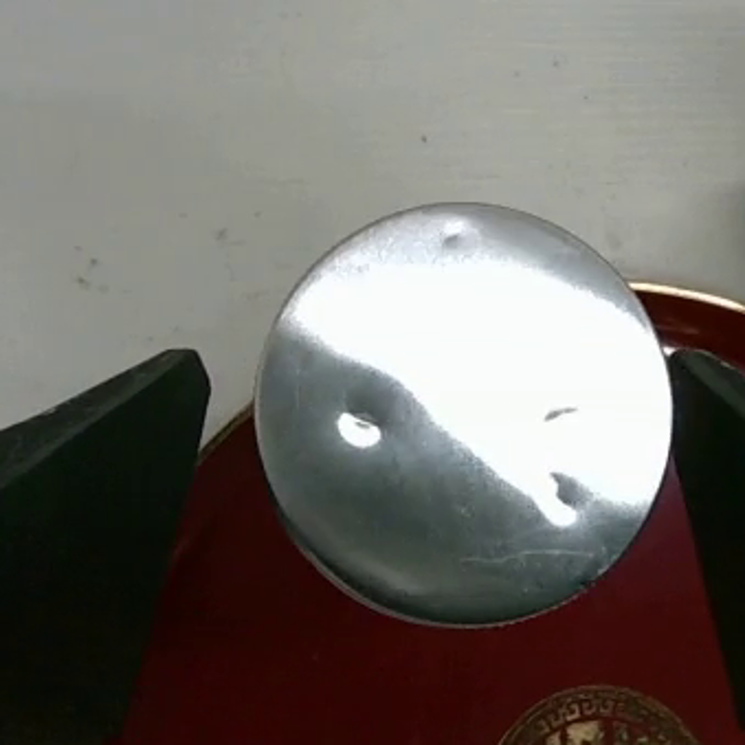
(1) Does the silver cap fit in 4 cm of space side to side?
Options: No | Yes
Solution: No
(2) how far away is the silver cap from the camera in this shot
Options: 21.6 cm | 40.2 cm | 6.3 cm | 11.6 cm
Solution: 11.6 cm
